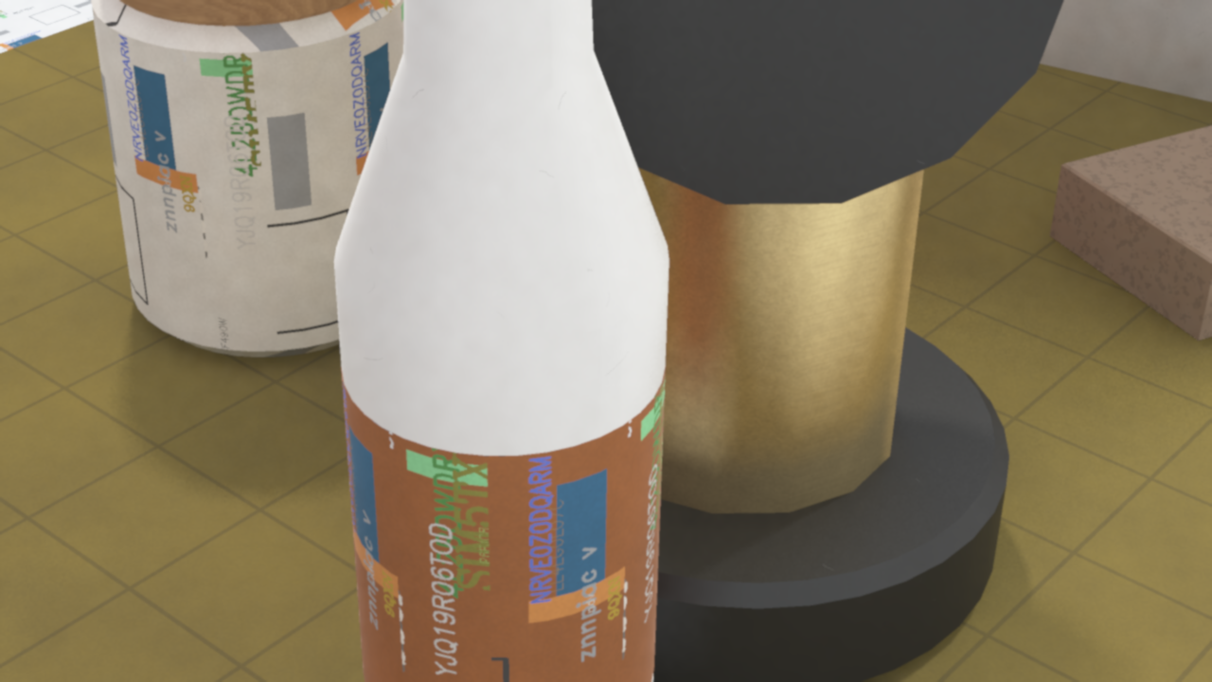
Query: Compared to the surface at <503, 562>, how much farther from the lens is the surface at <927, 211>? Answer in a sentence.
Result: In this image, the surface at <927, 211> is behind the surface at <503, 562> by roughly 0.300 m.
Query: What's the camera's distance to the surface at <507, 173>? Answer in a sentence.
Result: The surface at <507, 173> sits 0.313 m from the camera.
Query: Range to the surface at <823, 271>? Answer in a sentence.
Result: The z-distance from the camera to the surface at <823, 271> is 0.415 m.
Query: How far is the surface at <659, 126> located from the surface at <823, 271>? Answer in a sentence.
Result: A string stretched from the surface at <659, 126> to the surface at <823, 271> would measure 0.061 m.
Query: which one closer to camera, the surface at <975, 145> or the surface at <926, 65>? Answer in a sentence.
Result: Of the surface at <975, 145> and the surface at <926, 65>, the camera is closer to the surface at <926, 65>.
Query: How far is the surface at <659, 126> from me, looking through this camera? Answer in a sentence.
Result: The surface at <659, 126> lies at roughly 0.374 m from the camera.
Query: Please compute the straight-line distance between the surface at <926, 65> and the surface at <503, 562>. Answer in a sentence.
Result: Going straight from the surface at <926, 65> to the surface at <503, 562> covers 0.125 m.
